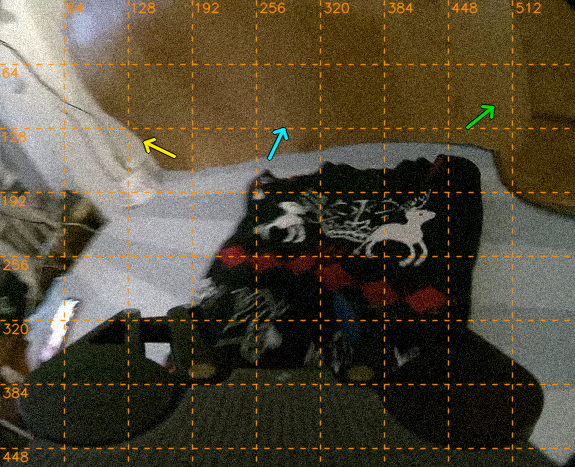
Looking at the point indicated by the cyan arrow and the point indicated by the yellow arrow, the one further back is the point indicated by the yellow arrow.
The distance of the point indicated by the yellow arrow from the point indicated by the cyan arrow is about 34.3 cm.
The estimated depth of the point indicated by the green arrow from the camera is 21.5 cm.
